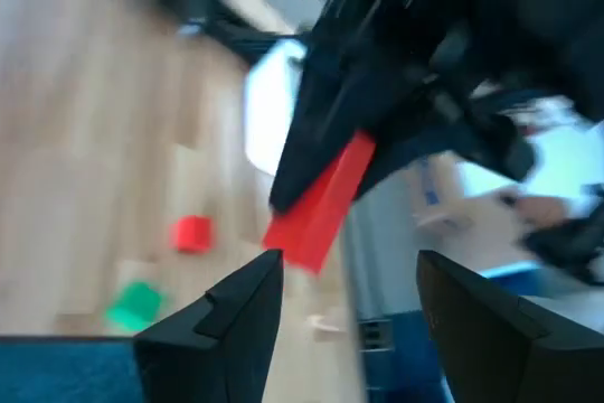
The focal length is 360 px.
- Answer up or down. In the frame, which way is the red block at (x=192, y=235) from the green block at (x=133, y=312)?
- up
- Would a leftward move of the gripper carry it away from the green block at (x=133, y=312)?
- no
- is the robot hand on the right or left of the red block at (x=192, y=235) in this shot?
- right
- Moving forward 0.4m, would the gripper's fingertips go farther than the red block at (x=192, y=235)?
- yes
